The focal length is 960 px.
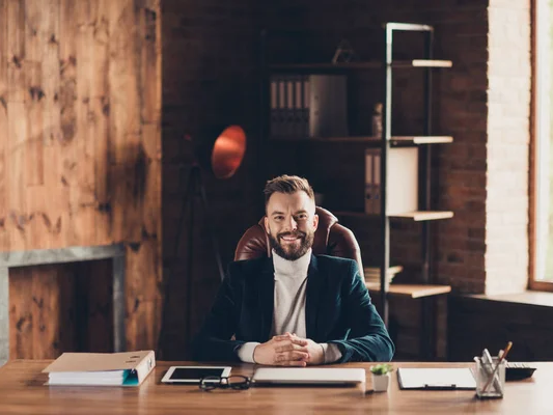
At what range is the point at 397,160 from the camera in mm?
4944

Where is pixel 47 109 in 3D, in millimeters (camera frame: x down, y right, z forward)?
(-482, -1126, 4737)

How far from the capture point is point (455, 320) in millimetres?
5089

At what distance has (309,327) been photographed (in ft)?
11.0

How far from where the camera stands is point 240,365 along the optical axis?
3099 mm

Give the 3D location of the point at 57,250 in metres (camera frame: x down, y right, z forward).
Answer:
(0.22, -1.09, 4.81)

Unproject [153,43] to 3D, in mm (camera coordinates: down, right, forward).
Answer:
(-873, -656, 5116)

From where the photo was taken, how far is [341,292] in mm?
3404

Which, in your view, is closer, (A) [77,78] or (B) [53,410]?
(B) [53,410]

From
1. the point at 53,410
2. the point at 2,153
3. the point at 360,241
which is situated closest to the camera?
the point at 53,410

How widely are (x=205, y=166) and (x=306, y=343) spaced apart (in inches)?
84.8

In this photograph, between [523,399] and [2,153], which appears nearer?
[523,399]

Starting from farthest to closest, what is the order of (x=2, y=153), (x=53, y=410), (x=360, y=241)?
(x=360, y=241) > (x=2, y=153) > (x=53, y=410)

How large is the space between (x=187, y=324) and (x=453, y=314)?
4.69ft

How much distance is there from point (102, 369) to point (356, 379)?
2.50ft

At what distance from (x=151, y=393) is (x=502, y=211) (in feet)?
9.18

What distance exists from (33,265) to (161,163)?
0.87 metres

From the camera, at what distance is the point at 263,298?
336 centimetres

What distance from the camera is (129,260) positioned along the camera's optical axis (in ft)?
16.8

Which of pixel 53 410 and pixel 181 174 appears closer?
pixel 53 410

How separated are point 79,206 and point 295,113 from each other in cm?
125

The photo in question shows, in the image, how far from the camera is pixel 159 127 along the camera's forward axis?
203 inches

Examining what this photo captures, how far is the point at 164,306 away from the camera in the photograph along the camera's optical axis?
5.18 m
